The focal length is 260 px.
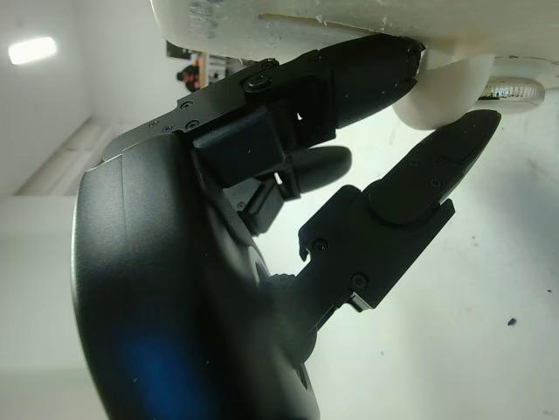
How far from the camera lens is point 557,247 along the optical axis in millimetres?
109

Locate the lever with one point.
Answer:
(451, 82)
